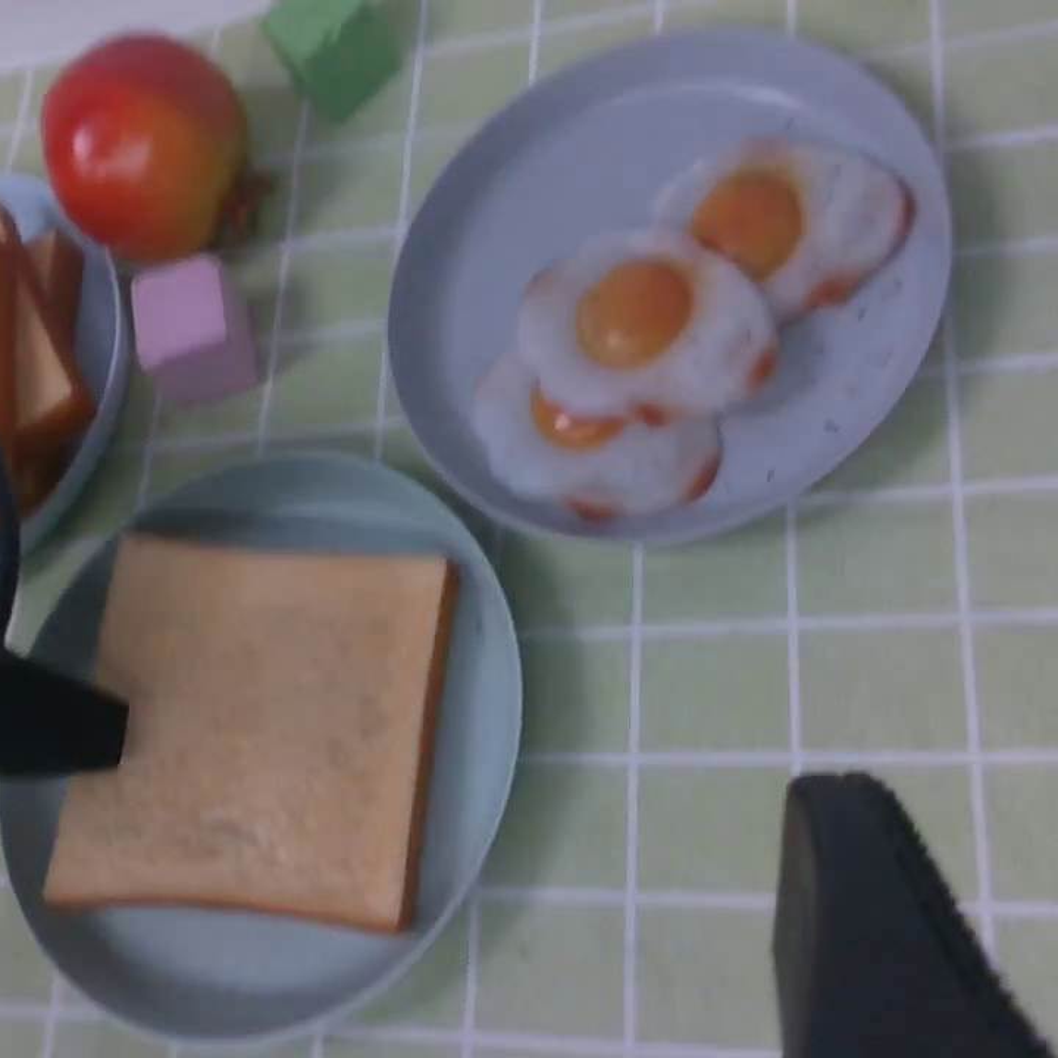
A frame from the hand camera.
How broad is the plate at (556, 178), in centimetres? ~18.9 cm
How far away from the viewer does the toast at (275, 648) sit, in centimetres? ~43.5 cm
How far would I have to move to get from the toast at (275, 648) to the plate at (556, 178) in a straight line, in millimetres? ~197 mm
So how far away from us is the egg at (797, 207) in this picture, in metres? ~0.437 m
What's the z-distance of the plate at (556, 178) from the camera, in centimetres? ~48.1 cm
